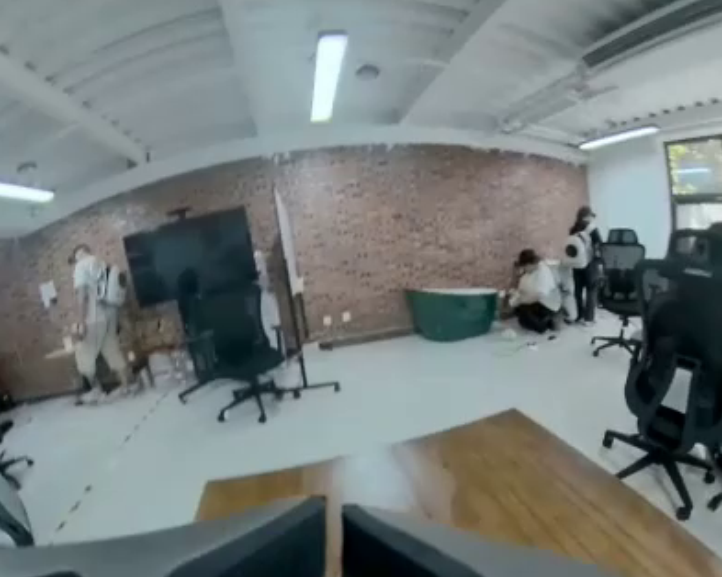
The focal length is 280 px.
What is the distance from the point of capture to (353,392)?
224.0 centimetres

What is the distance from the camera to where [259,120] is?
2.937 m

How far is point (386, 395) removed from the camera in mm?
2108

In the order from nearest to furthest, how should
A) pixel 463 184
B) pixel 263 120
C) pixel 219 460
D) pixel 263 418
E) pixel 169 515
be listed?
pixel 169 515 < pixel 219 460 < pixel 263 418 < pixel 263 120 < pixel 463 184

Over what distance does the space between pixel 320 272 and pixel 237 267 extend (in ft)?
3.791

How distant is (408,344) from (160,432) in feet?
9.192

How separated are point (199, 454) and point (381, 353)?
7.039 feet

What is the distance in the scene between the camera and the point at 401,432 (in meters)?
1.609

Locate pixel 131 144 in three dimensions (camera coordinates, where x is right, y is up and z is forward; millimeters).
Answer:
(-2566, 1851, 2568)

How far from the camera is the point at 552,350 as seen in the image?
8.475 feet

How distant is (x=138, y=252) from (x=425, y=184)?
3.391 m

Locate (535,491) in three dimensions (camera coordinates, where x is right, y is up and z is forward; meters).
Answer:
(0.246, -0.255, 0.280)

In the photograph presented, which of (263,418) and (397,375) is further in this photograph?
(397,375)

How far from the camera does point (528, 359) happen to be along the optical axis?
8.042ft

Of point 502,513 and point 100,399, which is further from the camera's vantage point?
point 100,399

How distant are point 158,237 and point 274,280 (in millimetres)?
1408

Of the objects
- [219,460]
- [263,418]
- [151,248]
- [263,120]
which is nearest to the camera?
[219,460]

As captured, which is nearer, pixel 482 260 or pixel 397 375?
pixel 397 375

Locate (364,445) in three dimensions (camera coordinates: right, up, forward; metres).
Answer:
(0.039, -0.951, 1.513)

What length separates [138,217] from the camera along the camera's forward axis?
2.972 meters

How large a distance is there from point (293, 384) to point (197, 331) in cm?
114.3

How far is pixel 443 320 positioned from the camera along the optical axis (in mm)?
3228

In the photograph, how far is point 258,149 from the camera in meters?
3.249
